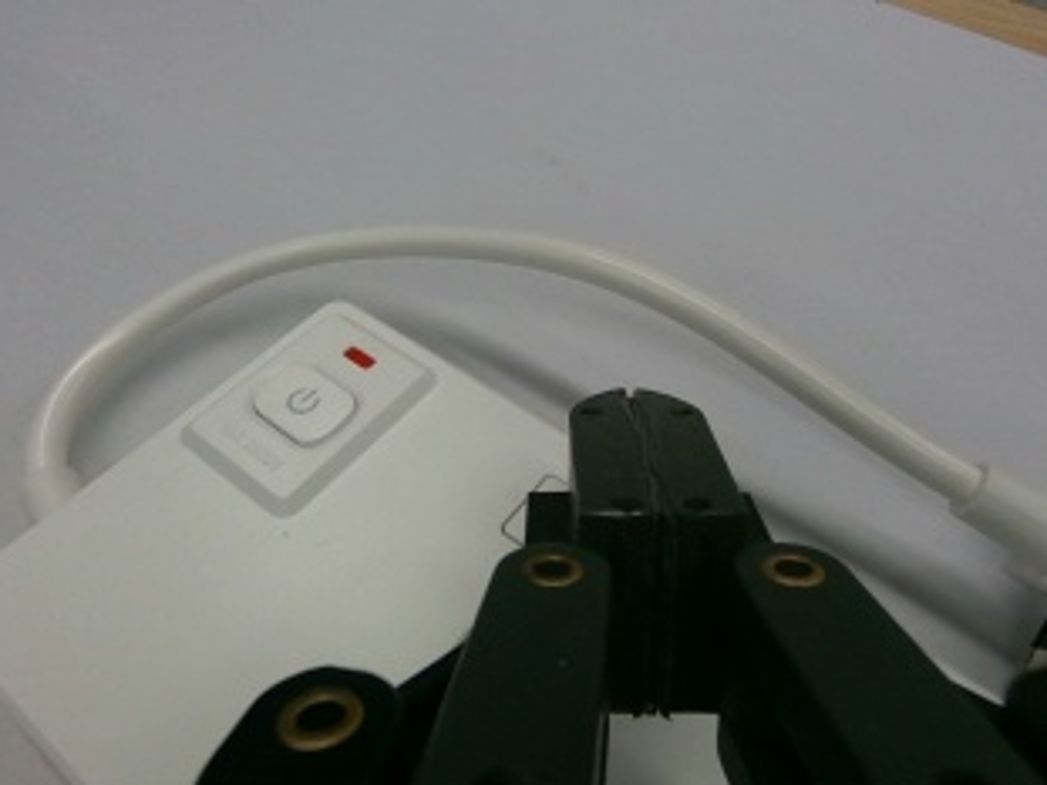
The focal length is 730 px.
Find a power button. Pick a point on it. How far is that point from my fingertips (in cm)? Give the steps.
Where the fingertips would meet: at (625, 446), depth ≈ 11.2 cm
Power button: at (304, 402), depth ≈ 13.1 cm
Ahead = object depth - fingertip depth = 13.1 - 11.2 = 1.9 cm
Right of the fingertips ≈ -5.6 cm
Down from the fingertips ≈ -0.7 cm
Straight-line distance = √(ahead² + right² + down²) = √(1.9² + (-5.6)² + (-0.7)²) = 6.0 cm
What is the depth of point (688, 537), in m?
0.076
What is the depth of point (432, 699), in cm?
6.3
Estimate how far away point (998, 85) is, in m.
0.258
